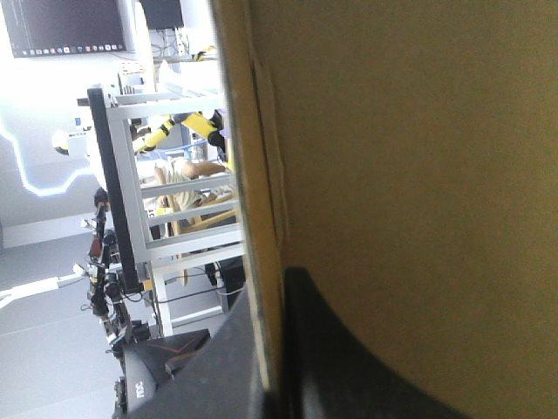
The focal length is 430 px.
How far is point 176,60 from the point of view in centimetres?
320.4

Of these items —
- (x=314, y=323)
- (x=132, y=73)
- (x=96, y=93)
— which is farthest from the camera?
(x=132, y=73)

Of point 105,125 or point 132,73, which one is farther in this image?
point 132,73

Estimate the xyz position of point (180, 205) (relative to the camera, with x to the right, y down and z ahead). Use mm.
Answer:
(-678, 124, 3058)

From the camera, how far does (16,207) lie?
15.422 ft

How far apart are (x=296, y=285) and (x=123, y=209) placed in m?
1.768

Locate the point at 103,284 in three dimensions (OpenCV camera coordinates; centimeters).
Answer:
(-72.4, 40.4, 182.4)

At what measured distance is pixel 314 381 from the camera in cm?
6.8

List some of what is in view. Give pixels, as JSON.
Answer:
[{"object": "board", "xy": [418, 156]}]

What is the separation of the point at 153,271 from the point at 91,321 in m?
2.108

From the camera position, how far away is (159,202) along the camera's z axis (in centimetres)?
335.2

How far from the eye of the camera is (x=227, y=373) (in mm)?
71

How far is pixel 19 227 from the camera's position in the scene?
474.7 cm

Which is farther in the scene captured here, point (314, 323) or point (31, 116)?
point (31, 116)

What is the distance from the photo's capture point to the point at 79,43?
444.2 cm

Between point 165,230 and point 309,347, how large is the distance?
2579mm

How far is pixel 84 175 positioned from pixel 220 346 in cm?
521.8

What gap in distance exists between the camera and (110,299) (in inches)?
71.60
